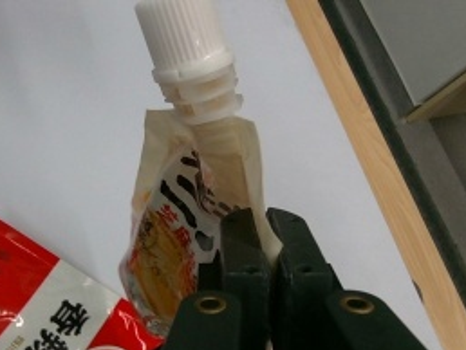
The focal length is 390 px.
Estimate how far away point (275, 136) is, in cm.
45.3
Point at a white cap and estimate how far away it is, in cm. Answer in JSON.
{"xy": [190, 51], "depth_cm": 8.4}
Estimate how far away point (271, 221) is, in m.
0.104
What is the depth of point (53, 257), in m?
0.309
